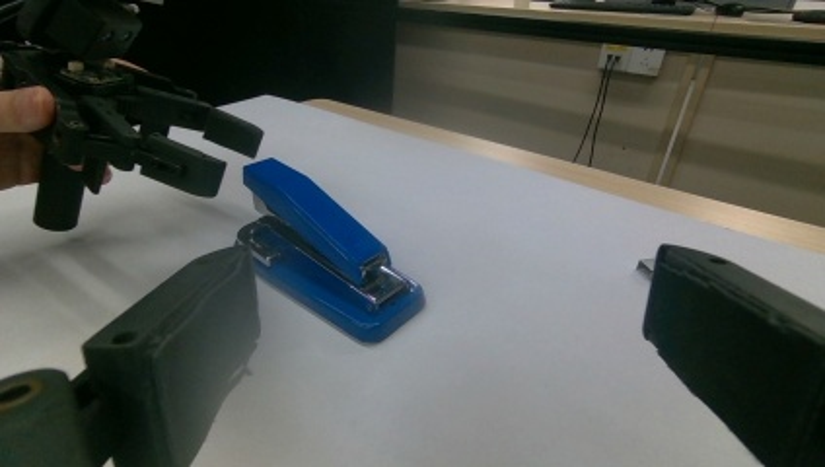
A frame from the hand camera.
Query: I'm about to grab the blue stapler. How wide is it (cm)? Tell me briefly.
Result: Close to 5.7 centimeters.
